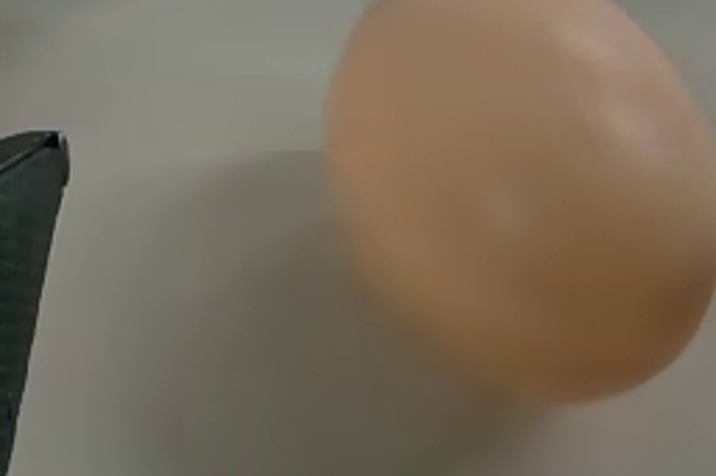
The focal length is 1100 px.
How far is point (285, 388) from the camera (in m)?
0.12
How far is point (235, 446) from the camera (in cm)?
11.4
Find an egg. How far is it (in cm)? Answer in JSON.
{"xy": [519, 151], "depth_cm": 10.4}
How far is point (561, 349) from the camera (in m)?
0.10
